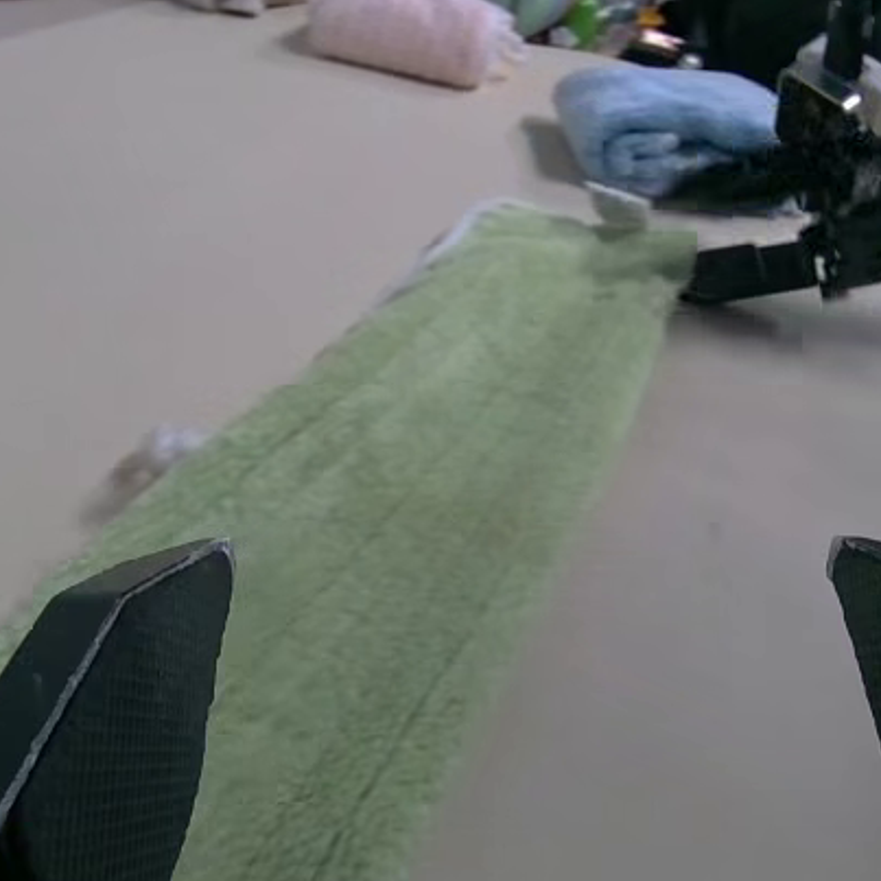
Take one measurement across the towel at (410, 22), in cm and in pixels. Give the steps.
Physical size ~ 15.5 cm
Edges: (315, 0), (521, 49)
Size in pixels = sqrt((521 - 315)**2 + (49 - 0)**2) = 212 px
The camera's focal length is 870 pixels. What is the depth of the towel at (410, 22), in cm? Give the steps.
Distance from the camera = focal length * physical size / size in pixels = 870 * 15.5 / 212 = 63.6 cm
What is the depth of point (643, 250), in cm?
41.8
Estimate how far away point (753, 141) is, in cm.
48.8
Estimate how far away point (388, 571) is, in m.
0.217
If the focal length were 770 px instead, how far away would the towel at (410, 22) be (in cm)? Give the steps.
Distance from the camera = focal length * physical size / size in pixels = 770 * 15.5 / 212 = 56.3 cm
